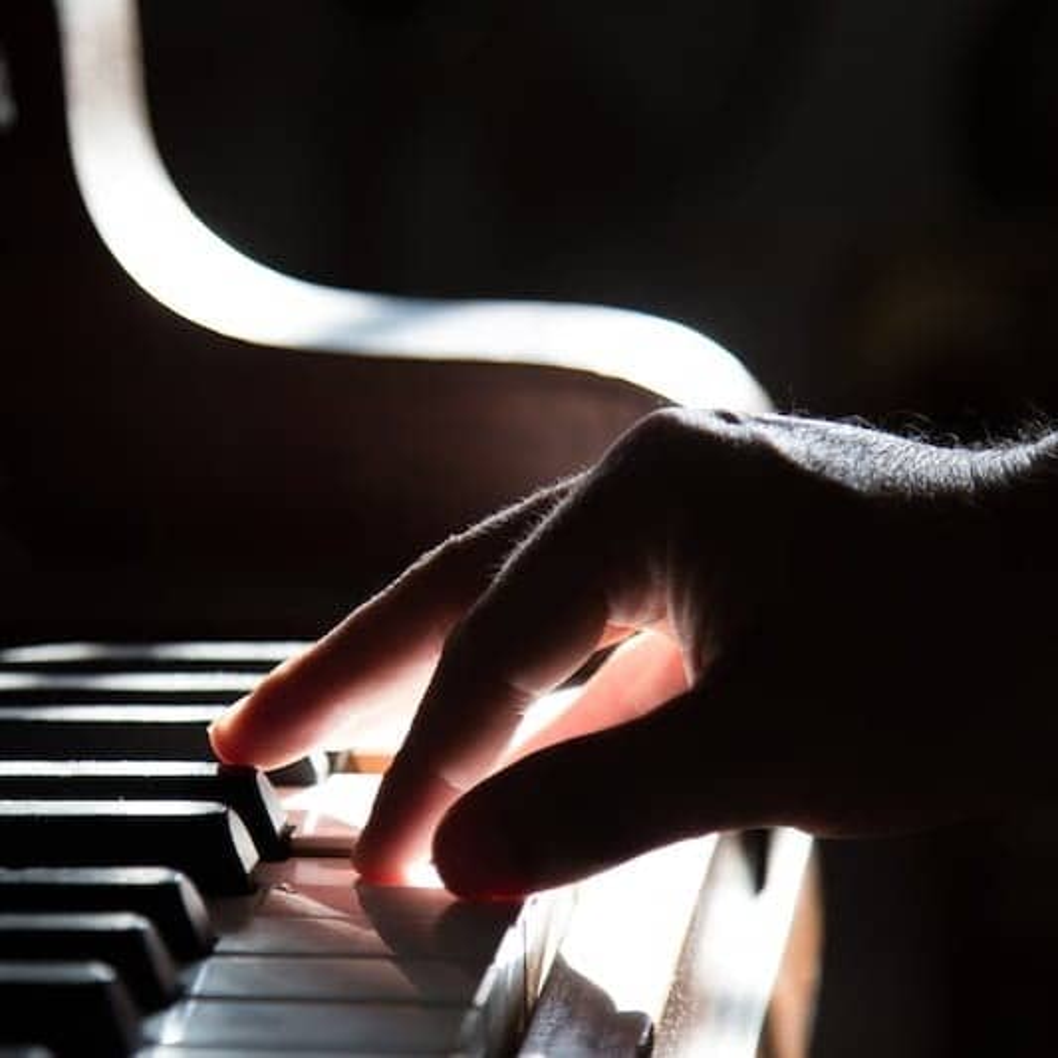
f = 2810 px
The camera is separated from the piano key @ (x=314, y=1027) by 46.3 centimeters.
